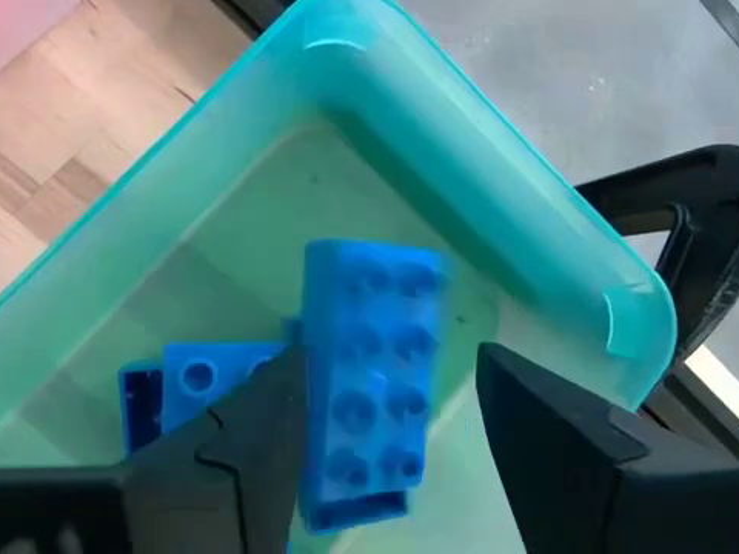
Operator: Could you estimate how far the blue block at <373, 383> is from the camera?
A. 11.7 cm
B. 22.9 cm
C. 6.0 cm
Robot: A
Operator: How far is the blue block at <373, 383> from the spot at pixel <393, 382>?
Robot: 0.6 cm
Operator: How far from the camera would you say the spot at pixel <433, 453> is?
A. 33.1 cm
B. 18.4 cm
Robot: B
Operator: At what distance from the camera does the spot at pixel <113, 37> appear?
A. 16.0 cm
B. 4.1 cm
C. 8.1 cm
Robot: A
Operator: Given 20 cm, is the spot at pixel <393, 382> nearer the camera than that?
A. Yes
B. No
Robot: A
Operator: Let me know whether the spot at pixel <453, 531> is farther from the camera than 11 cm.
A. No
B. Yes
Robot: B
